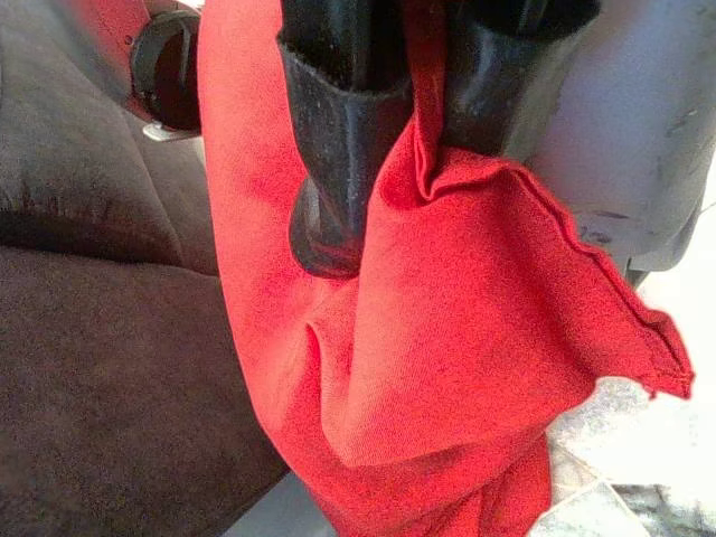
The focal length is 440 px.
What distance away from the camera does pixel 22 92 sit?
372 mm

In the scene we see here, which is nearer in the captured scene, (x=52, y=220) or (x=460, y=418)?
(x=460, y=418)

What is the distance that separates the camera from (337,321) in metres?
0.077

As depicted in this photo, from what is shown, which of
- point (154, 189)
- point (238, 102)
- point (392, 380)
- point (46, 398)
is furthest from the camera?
point (154, 189)

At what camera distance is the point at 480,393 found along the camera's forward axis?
0.197 feet

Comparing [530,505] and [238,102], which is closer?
[238,102]

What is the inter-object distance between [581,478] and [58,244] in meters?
0.530

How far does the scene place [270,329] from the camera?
0.359 ft

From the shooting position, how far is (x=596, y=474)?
17.76 inches

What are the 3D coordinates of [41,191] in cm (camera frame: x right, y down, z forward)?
(-23.2, -5.8, 31.8)

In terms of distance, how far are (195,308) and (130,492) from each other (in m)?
0.173

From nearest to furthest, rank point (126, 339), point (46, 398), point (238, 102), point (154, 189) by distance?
point (238, 102)
point (46, 398)
point (126, 339)
point (154, 189)

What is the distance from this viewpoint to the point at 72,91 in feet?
1.432

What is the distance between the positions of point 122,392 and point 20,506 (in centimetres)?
8.3

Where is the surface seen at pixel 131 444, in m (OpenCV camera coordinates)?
(-0.134, 0.101, 0.256)

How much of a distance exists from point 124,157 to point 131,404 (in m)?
0.264

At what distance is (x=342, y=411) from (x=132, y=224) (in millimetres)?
368

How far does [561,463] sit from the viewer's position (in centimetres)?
46.6

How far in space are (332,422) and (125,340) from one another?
283 millimetres

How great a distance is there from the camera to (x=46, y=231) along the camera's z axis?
315 millimetres

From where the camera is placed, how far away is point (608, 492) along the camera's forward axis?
44.4cm

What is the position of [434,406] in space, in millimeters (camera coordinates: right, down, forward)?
(10, 19, 61)
